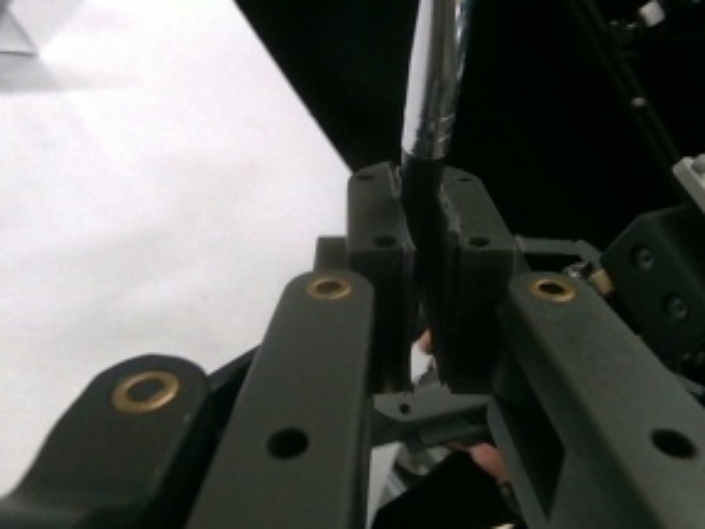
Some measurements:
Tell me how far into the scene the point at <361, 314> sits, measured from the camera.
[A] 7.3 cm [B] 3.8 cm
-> [A]
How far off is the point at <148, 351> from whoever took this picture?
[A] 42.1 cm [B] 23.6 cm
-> [B]
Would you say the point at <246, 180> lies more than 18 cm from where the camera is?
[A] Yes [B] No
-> [A]
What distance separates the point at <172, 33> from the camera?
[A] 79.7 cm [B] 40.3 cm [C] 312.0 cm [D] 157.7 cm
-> [B]
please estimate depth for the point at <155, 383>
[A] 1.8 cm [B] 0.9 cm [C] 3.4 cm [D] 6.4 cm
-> [D]
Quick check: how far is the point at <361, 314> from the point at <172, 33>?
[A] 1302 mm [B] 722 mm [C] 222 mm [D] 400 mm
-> [D]
